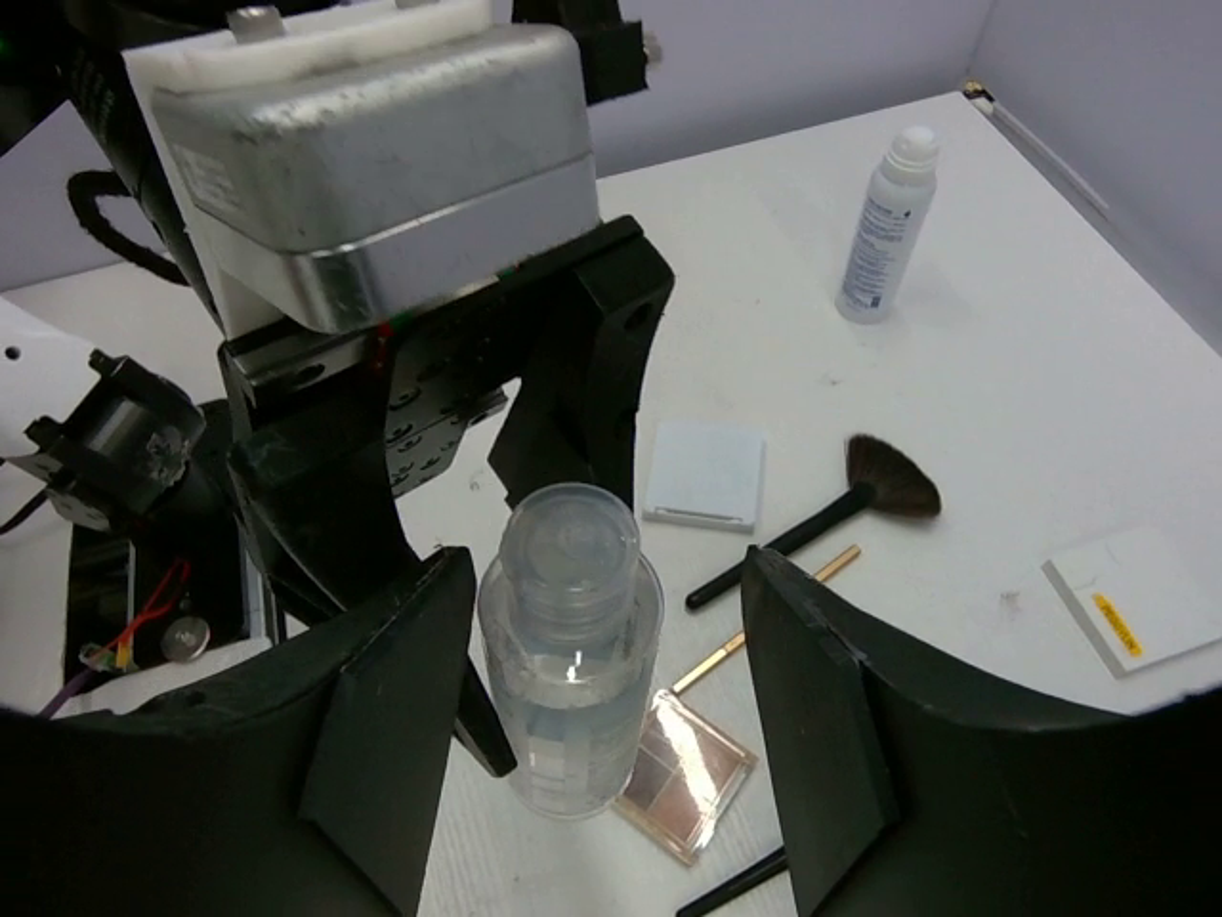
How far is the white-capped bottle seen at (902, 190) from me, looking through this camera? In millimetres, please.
485 mm
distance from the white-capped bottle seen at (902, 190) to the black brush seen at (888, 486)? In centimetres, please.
19.3 cm
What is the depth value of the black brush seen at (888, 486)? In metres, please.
0.499 m
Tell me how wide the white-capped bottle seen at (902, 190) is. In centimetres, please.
3.8 cm
